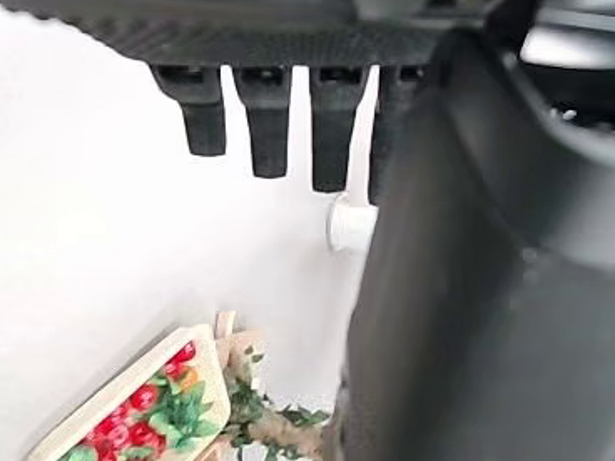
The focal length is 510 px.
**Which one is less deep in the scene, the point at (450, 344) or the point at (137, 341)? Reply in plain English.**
Closer: the point at (450, 344)

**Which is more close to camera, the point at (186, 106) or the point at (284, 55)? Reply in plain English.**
The point at (284, 55) is closer to the camera.

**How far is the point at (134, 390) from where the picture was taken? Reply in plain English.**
Estimated at 99.7 centimeters.

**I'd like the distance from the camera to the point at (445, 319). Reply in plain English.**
I'd estimate 6.5 centimeters.

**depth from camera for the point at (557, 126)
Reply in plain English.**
5.1 centimeters.

